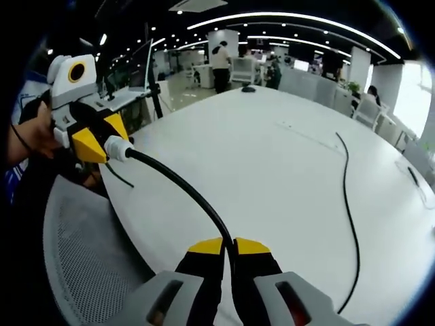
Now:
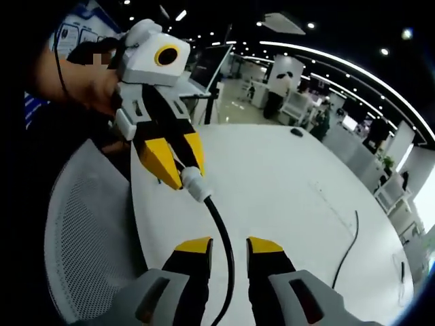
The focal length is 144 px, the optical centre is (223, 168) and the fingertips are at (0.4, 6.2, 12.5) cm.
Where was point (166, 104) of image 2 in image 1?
[87, 106]
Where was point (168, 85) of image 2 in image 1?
[88, 94]
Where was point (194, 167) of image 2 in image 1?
[112, 136]
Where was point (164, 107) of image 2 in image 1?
[86, 108]
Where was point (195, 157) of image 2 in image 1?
[116, 130]
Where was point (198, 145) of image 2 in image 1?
[119, 121]
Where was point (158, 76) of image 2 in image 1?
[77, 90]
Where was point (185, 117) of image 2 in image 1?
[105, 107]
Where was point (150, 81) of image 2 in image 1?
[73, 97]
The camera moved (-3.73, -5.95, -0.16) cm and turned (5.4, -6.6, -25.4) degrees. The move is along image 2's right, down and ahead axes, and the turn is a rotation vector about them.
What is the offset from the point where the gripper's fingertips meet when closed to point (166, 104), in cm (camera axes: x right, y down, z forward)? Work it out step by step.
Match in image 1: (87, 106)
Lens distortion: too large to triangulate
Depth ~ 14.5 cm
Right of the camera ~ -6.6 cm
Down from the camera ~ -7.4 cm
Offset = (right, down, depth) - fingertips = (-6.6, -7.4, 14.5) - (0.4, 6.2, 12.5) = (-7.0, -13.6, 2.0) cm
Between the fingers? no
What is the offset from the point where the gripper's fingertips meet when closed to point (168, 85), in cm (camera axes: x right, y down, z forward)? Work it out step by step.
Match in image 1: (88, 94)
Lens distortion: too large to triangulate
Depth ~ 15.8 cm
Right of the camera ~ -7.4 cm
Down from the camera ~ -11.1 cm
Offset = (right, down, depth) - fingertips = (-7.4, -11.1, 15.8) - (0.4, 6.2, 12.5) = (-7.8, -17.3, 3.3) cm
Between the fingers? no
